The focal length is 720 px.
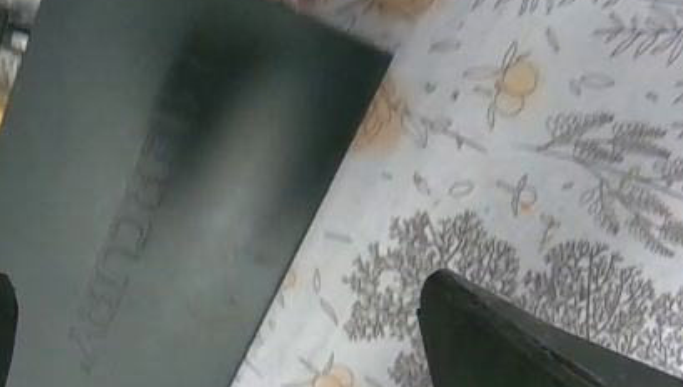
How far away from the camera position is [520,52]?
22.7 centimetres

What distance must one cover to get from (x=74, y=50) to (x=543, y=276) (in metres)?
0.163

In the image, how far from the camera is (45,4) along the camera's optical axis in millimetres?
199

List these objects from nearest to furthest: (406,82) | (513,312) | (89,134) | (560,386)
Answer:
(560,386) → (513,312) → (89,134) → (406,82)

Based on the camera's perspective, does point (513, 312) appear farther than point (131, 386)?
No

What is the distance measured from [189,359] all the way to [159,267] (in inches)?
1.27

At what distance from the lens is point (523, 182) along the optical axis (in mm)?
237

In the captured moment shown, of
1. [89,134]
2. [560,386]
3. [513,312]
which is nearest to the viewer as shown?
[560,386]

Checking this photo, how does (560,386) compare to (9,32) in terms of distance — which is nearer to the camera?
(560,386)

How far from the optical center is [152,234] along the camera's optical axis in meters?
0.217

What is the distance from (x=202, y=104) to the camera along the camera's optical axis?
20.7 cm

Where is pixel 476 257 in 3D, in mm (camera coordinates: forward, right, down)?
(244, 42, 21)

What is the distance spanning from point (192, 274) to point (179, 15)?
0.078 metres

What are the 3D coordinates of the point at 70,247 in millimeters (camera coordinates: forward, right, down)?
(219, -86, 17)

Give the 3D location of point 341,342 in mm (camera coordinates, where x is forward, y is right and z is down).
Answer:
(252, -1, 52)

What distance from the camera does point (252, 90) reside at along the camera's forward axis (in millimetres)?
205

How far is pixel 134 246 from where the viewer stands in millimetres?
218

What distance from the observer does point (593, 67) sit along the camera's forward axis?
0.748 ft

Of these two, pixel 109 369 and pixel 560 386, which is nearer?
pixel 560 386

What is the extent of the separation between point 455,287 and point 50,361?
0.155 m

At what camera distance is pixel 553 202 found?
239 millimetres

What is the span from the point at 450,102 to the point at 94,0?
11.1cm

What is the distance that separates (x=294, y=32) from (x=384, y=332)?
0.355 feet
